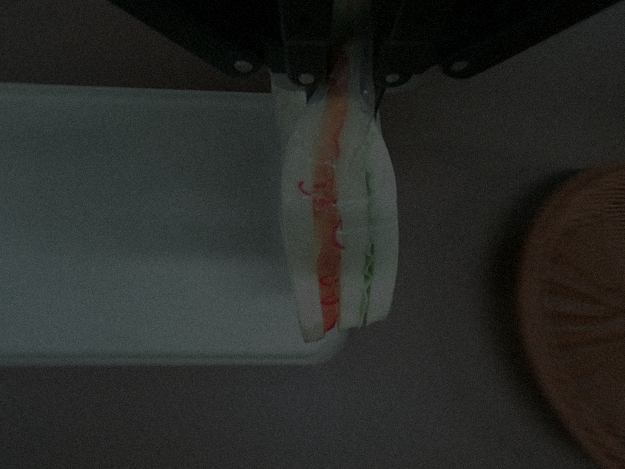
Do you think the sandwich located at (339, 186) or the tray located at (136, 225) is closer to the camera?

the sandwich

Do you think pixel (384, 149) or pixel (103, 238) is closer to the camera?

pixel (384, 149)

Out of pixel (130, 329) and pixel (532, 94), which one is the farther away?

pixel (532, 94)

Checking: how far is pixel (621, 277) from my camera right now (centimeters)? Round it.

36 centimetres

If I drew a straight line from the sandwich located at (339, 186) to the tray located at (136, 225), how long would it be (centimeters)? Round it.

28 centimetres

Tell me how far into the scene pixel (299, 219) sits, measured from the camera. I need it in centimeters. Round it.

14 centimetres

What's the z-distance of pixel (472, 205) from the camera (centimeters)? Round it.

39 centimetres

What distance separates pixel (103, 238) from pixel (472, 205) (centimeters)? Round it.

36 centimetres

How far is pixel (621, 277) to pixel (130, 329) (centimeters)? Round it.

46 centimetres

